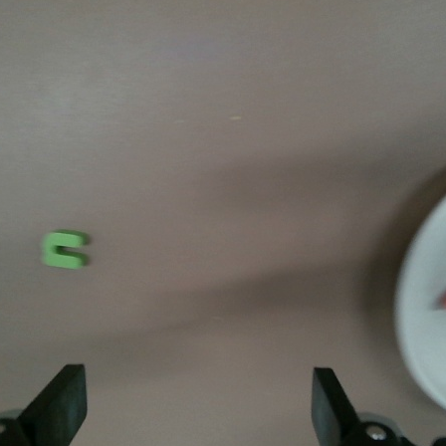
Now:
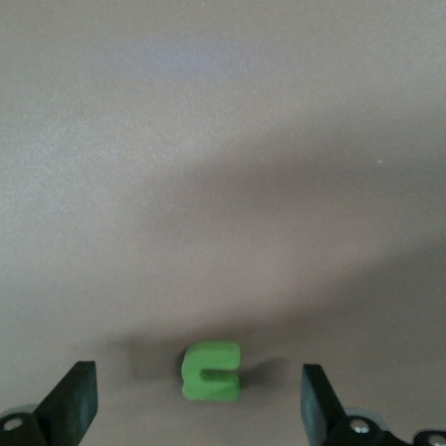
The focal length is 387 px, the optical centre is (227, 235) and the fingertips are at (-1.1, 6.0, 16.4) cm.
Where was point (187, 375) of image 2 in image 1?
[46, 249]
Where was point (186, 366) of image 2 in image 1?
[45, 243]
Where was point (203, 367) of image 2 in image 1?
[56, 244]
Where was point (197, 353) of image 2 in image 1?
[53, 235]
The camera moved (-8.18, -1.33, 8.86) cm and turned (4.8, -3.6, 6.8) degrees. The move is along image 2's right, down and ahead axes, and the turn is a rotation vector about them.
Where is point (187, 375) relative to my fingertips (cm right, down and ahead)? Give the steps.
In image 1: (46, 249)
Lens distortion: small
With the camera's turn undone = (46, 249) rotated by (-4.8, 3.6, -6.8) degrees = (78, 300)
Parallax in x = 78 - 187 = -109 px
Pixels from centre = 78 - 227 = -149 px
Depth = (focal length * move right - pixels from centre * move ahead) / parallax = (387 * (-8.18) - (-149) * 8.86) / (-109) = (-3165.66 - (-1320.14)) / (-109) = -1845.52 / (-109) = 16.9 cm
Right of the camera = (x - centre x) * depth / focal length = (187 - 227) * 16.9 / 387 = -1.7 cm
Down from the camera = (y - centre y) * depth / focal length = (375 - 235) * 16.9 / 387 = 6.1 cm
Offset = (right, down, depth) - fingertips = (-1.7, 6.1, 16.9) - (-1.1, 6.0, 16.4) = (-0.6, 0.1, 0.5) cm
Between the fingers? maybe
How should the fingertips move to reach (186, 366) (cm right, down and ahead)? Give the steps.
In image 1: (45, 243)
Lens distortion: small
With the camera's turn undone = (45, 243) rotated by (-4.8, 3.6, -6.8) degrees = (77, 295)
Parallax in x = 77 - 186 = -109 px
Pixels from centre = 77 - 227 = -150 px
Depth = (focal length * move right - pixels from centre * move ahead) / parallax = (387 * (-8.18) - (-150) * 8.86) / (-109) = (-3165.66 - (-1329)) / (-109) = -1836.66 / (-109) = 16.9 cm
Right of the camera = (x - centre x) * depth / focal length = (186 - 227) * 16.9 / 387 = -1.8 cm
Down from the camera = (y - centre y) * depth / focal length = (366 - 235) * 16.9 / 387 = 5.7 cm
Offset = (right, down, depth) - fingertips = (-1.8, 5.7, 16.9) - (-1.1, 6.0, 16.4) = (-0.7, -0.3, 0.5) cm
Between the fingers? maybe
